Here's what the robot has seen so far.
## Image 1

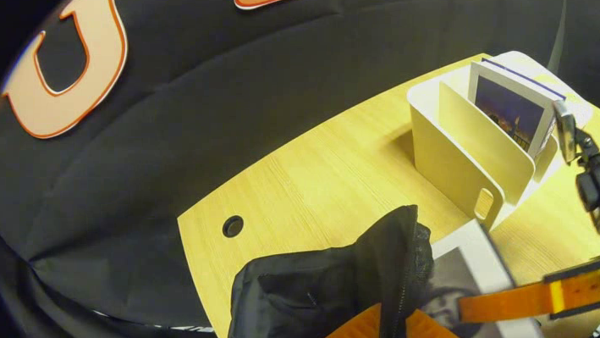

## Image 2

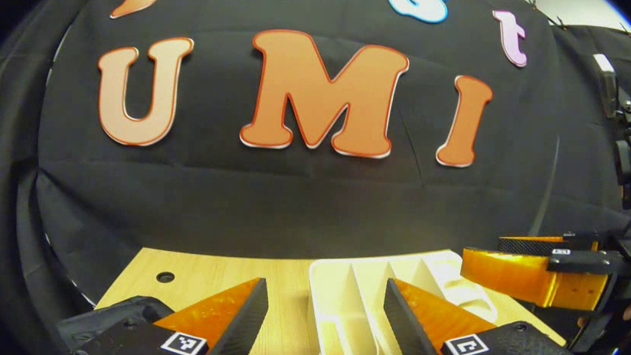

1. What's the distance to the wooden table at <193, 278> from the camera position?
I'd estimate 55.6 cm.
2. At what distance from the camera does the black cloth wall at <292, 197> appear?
Depth: 63.5 cm.
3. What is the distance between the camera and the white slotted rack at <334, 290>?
The camera is 46.4 cm from the white slotted rack at <334, 290>.
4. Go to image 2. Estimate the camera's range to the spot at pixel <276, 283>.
Roughly 58.8 cm from the viewpoint.
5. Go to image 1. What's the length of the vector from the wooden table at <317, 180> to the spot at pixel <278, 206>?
Best guess: 10.1 cm.
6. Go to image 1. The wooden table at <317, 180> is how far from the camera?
The depth is 56.9 cm.
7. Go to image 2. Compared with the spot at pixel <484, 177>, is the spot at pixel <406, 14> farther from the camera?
No
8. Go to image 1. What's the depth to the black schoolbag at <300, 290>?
Approximately 35.8 cm.
